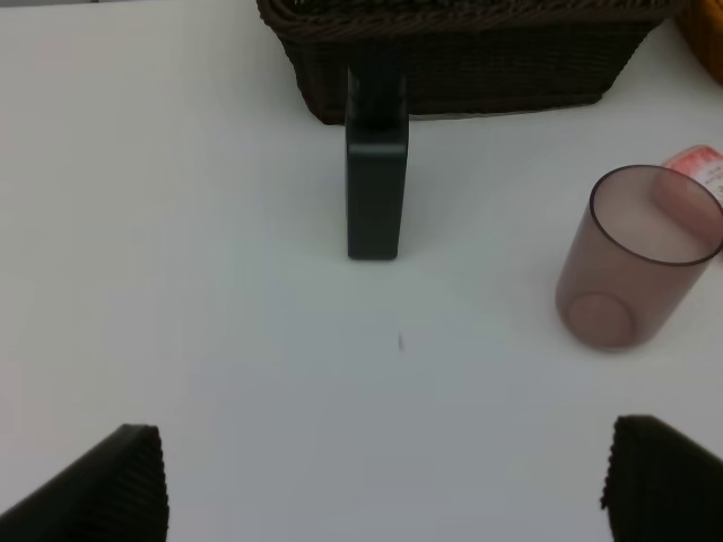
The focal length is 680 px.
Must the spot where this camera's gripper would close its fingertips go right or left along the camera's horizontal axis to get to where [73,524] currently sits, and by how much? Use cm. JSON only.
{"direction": "left", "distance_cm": 4.2}

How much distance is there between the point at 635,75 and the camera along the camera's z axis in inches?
22.43

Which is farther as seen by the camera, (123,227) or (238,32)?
(238,32)

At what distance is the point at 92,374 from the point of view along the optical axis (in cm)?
39.5

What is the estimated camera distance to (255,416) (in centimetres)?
38.2

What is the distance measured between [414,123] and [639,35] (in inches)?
6.59

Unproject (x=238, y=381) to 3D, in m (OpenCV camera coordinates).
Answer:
(-0.074, 0.061, 0.395)

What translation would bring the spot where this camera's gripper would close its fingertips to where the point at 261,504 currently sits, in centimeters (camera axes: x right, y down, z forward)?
(-5.8, 8.7, 23.0)

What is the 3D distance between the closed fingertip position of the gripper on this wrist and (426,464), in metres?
0.256

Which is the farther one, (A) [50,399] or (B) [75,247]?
(B) [75,247]

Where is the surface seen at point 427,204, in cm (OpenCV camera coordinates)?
(4.2, -5.0, 48.0)

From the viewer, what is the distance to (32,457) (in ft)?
1.197

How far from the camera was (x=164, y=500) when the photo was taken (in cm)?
12.3

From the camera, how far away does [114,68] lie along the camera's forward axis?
555 mm

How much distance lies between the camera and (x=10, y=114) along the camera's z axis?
1.706ft

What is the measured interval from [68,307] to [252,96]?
220 millimetres

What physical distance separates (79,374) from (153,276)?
7.6cm

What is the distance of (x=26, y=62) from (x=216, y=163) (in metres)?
0.197

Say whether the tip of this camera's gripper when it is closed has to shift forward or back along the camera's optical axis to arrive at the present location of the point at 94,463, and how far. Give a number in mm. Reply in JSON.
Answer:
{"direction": "back", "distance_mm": 21}

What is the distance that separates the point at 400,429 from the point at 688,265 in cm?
17.0

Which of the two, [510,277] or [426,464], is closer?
[426,464]

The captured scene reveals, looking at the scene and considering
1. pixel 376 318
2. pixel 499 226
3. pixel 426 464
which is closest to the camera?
pixel 426 464

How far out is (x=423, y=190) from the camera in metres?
0.488

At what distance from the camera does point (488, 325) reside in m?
0.422

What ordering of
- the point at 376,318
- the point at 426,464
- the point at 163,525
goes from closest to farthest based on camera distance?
the point at 163,525, the point at 426,464, the point at 376,318

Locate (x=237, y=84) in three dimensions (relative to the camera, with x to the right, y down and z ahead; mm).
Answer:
(-104, -153, 548)

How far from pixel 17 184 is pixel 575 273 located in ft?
1.235
